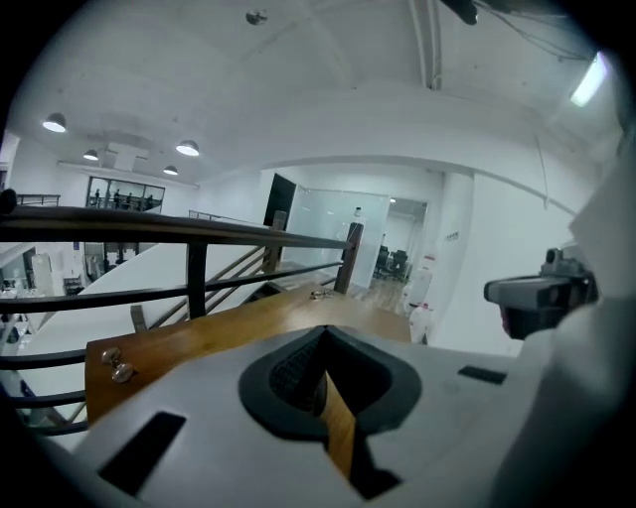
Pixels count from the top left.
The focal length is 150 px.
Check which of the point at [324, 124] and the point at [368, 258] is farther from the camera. The point at [368, 258]
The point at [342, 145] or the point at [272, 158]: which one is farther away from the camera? The point at [272, 158]
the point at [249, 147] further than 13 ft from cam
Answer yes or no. No
